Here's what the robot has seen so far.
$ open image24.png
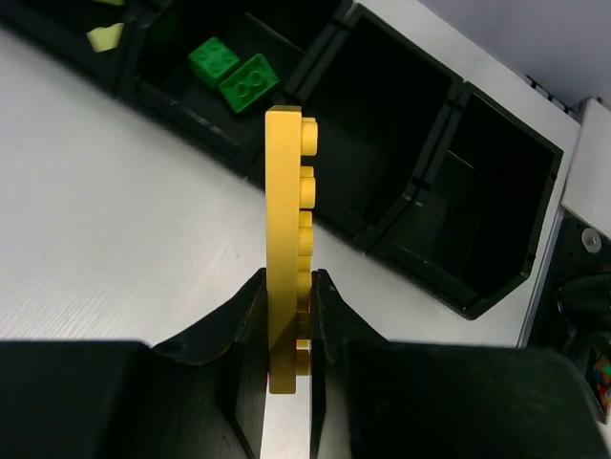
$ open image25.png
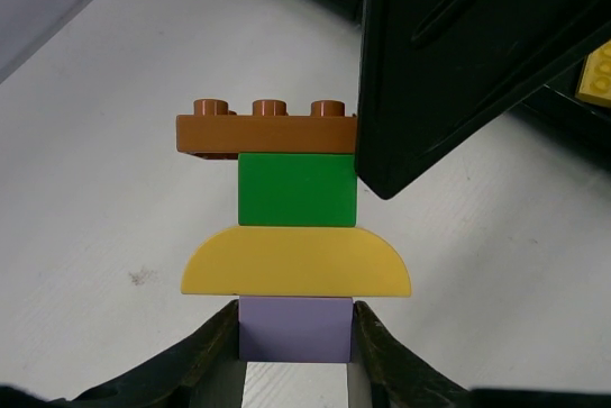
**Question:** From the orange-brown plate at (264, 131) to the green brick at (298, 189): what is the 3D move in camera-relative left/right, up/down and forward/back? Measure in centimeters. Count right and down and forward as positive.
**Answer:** 0.9, 1.5, 0.1

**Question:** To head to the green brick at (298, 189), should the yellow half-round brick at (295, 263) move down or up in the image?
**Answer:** up

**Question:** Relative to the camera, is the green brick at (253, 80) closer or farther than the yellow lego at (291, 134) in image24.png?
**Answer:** farther

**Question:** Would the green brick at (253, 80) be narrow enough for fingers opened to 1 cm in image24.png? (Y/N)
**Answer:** N.

